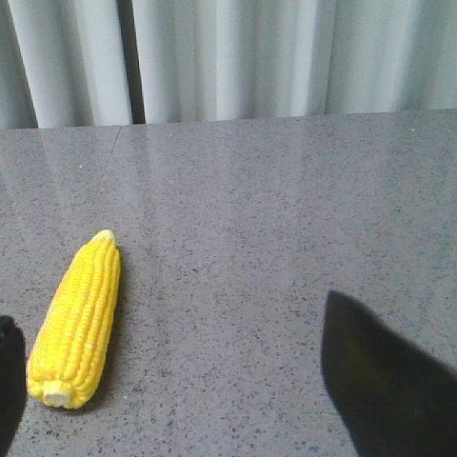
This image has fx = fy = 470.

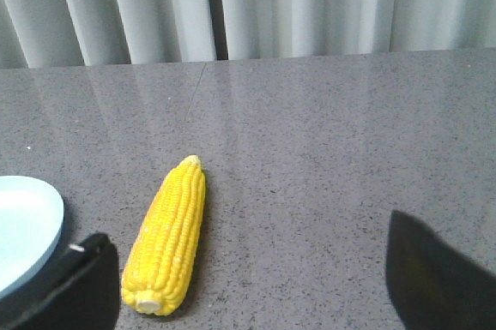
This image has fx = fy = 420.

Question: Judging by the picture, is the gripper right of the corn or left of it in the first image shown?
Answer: right

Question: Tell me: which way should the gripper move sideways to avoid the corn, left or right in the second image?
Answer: right

